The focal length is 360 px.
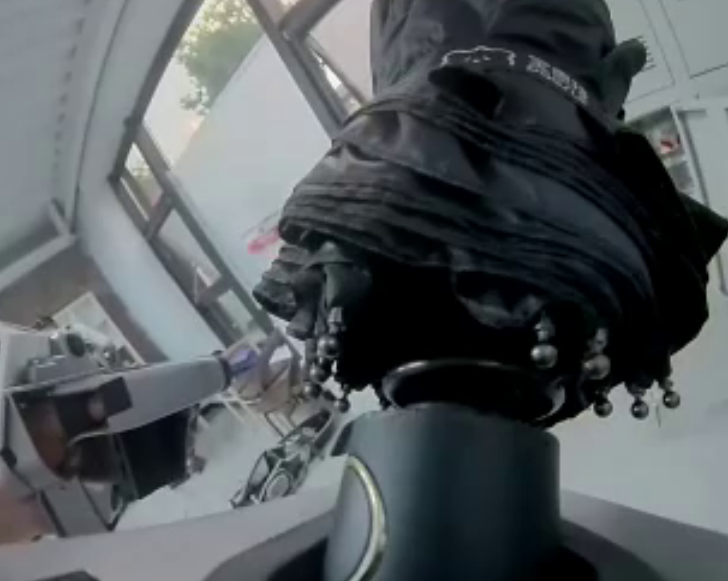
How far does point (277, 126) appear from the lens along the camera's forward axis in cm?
199.3

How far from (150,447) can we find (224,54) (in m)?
2.364

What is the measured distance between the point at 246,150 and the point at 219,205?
0.602 metres

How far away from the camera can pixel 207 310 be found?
3.694 m

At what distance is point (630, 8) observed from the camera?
16.56 inches

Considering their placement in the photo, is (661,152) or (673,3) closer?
(673,3)

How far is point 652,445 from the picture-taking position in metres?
0.846

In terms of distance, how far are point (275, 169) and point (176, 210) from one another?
1.271 meters

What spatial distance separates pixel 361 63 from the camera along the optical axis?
158.0 cm

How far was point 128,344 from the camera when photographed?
3.947 meters

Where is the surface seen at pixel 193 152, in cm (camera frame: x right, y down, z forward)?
(-126.5, -98.1, 255.4)

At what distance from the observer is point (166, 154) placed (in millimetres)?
2769

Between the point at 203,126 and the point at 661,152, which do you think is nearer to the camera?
the point at 661,152

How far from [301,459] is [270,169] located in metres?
1.712

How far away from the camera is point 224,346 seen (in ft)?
12.207

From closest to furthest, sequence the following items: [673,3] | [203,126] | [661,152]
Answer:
[673,3] < [661,152] < [203,126]

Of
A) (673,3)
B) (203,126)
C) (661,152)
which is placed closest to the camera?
(673,3)

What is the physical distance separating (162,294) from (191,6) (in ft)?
8.867

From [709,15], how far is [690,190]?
0.367 meters

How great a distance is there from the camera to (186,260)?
3440 millimetres

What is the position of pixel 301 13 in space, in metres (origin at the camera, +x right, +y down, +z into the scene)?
(-0.349, -1.272, 1.486)

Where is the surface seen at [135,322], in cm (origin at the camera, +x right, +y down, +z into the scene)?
(-268.1, 36.6, 411.6)

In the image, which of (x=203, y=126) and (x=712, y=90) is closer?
(x=712, y=90)
